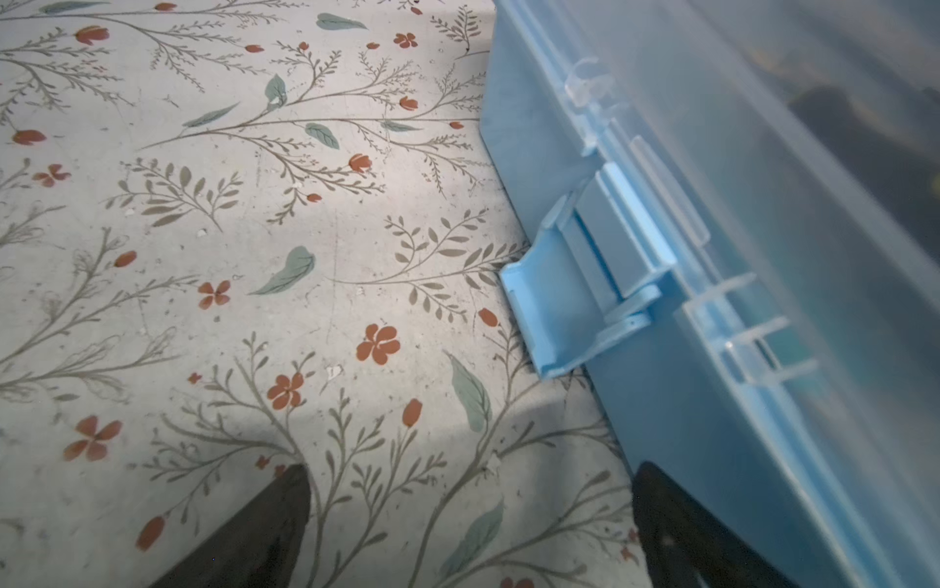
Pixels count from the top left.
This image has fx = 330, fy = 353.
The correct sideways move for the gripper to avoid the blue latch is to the left.
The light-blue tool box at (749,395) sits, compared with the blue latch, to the right in the photo.
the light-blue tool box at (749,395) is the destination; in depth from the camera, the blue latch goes closer
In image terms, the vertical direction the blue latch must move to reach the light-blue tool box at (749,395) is down.
